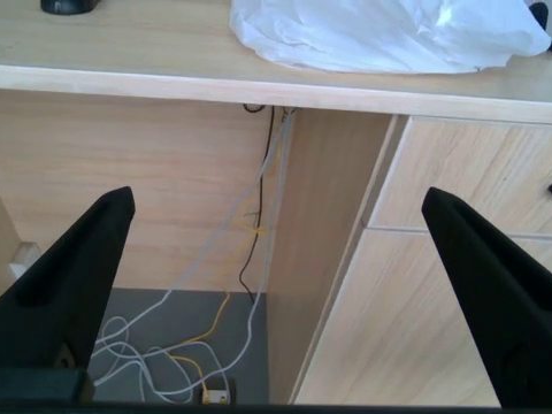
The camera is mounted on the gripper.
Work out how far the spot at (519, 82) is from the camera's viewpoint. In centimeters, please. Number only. 33.8
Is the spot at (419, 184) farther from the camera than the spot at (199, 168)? No
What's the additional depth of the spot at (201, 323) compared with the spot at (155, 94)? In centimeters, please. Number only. 90.9
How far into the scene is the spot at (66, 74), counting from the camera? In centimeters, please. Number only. 27.3
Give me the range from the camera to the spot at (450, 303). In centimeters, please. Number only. 50.4
